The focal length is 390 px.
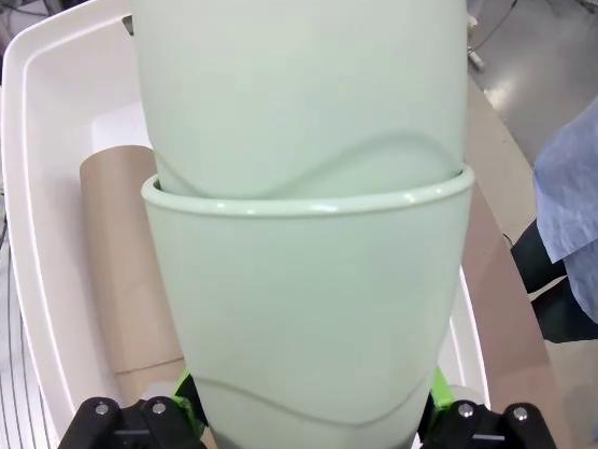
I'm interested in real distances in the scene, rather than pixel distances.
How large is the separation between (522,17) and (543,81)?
34.78 inches

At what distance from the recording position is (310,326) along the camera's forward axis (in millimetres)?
65

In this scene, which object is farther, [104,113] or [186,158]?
[104,113]

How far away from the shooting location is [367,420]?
77 mm

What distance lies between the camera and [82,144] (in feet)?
0.964

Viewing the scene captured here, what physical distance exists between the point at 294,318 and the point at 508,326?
505 mm

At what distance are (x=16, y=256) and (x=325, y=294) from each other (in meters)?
0.196

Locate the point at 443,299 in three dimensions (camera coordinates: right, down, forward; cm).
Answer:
(3.0, 1.6, 7.6)

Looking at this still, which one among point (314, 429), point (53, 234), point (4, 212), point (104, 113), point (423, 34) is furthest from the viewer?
point (4, 212)

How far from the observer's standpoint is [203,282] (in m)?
0.067

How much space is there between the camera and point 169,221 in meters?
0.066

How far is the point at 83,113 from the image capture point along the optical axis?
0.294 meters

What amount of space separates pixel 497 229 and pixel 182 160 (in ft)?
1.843

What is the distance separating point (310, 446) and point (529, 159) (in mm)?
2154

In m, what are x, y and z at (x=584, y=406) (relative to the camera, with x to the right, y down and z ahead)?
(1.241, 0.777, 1.198)

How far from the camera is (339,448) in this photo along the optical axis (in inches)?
3.13

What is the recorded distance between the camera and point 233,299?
6.6cm

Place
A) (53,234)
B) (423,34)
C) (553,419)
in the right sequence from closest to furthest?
(423,34) < (53,234) < (553,419)

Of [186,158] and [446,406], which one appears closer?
[186,158]

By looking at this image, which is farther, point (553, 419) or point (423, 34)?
point (553, 419)

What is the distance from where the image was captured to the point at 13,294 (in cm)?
56.8

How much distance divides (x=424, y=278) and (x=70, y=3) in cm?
268.6

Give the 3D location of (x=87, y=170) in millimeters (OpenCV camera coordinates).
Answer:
(-153, -40, 249)
